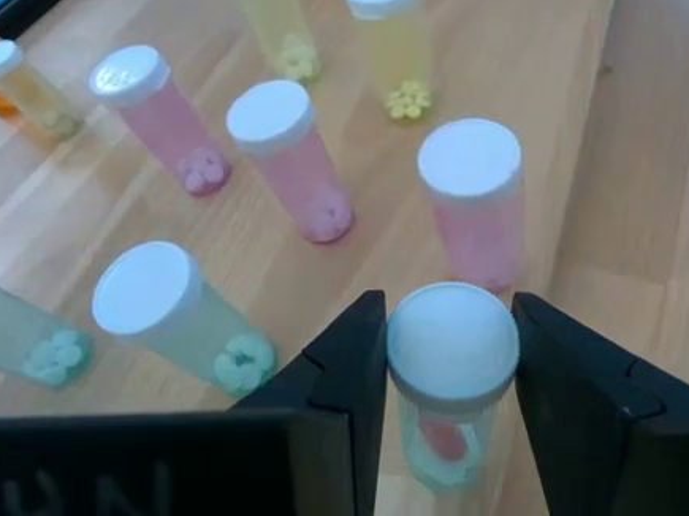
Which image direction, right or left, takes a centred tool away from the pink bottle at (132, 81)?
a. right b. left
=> a. right
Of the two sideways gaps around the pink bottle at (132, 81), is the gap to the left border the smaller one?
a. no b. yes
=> b. yes
